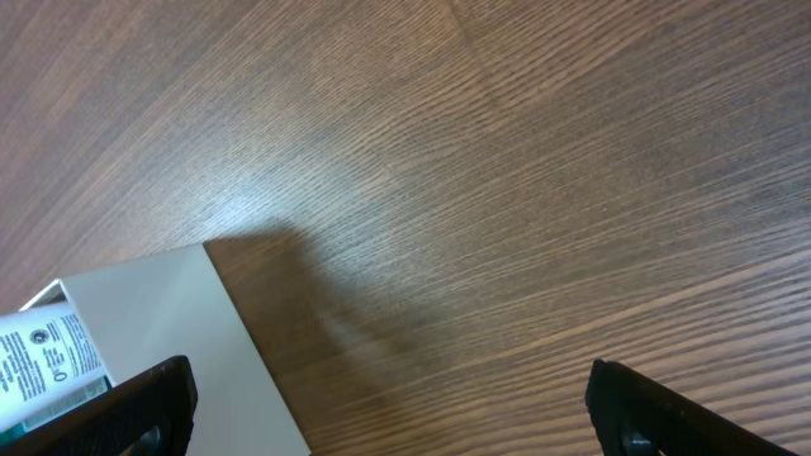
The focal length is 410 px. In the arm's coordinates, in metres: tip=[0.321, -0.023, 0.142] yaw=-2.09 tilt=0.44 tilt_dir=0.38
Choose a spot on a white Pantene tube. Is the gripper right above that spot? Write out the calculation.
White Pantene tube: pixel (48, 359)
Spot straight below the gripper: (495, 247)
Error right in the picture: about -0.229 m
Error up in the picture: about -0.063 m
Picture right, in the arm's axes = (cos(yaw), sin(yaw)) = (cos(-2.09), sin(-2.09)) = (-0.496, -0.868)
Picture up, in the arm's axes = (-sin(yaw), cos(yaw)) = (0.868, -0.496)
Move = error right * picture right + error up * picture up = -0.229 * (-0.496, -0.868) + (-0.063) * (0.868, -0.496) = (0.059, 0.230) m
Goal = tip + move = (0.321, -0.023) + (0.059, 0.230) = (0.380, 0.207) m
Distance to move = sqrt(0.059^2 + 0.230^2) = 0.237 m
Lined up (within 0.02 m)? 0.237 >= 0.02, so no
